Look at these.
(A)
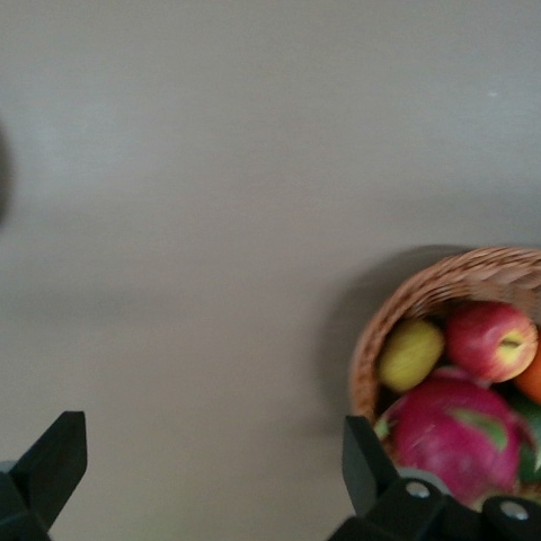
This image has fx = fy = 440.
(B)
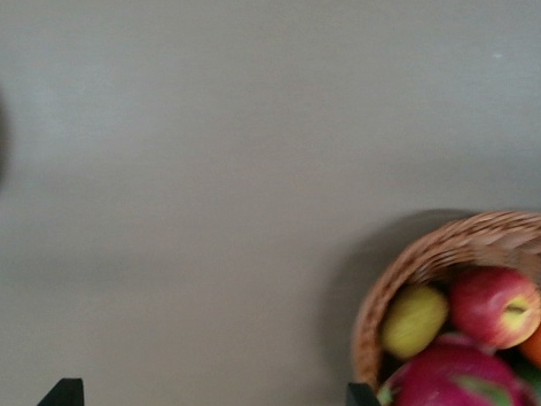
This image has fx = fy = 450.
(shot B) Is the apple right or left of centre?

right

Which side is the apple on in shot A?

right

